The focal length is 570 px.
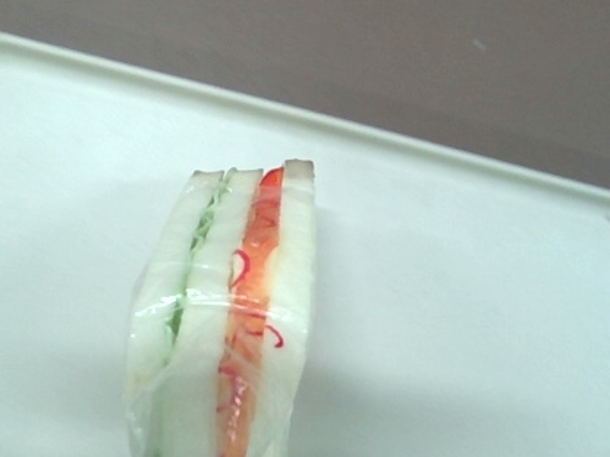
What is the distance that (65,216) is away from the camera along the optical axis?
247 millimetres

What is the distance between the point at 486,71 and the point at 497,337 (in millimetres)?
125

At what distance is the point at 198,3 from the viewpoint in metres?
0.265

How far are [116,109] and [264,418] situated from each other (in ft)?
0.578

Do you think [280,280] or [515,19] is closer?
[280,280]

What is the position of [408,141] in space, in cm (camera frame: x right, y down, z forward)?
(4.6, -3.9, 26.9)

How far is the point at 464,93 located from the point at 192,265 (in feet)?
0.603

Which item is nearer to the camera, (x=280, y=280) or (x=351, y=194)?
(x=280, y=280)

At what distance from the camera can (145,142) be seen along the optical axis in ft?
0.835

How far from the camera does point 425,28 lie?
0.915ft

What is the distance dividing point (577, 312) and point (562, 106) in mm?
98

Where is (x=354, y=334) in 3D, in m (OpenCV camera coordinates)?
(0.022, 0.049, 0.262)

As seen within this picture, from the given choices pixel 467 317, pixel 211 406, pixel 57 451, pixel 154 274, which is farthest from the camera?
pixel 467 317

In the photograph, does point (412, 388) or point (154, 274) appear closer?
point (154, 274)

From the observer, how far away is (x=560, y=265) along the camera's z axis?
0.278 meters

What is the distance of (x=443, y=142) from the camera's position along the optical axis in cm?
27.6

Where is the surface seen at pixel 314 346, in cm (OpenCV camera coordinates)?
(0.4, 5.4, 25.9)

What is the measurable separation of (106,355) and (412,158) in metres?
0.166

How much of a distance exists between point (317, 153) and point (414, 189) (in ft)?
0.157

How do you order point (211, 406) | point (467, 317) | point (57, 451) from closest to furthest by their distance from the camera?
point (211, 406) → point (57, 451) → point (467, 317)

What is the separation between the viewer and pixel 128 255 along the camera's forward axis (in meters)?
0.250

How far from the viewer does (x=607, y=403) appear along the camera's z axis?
27.7 centimetres

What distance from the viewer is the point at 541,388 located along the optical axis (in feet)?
0.895
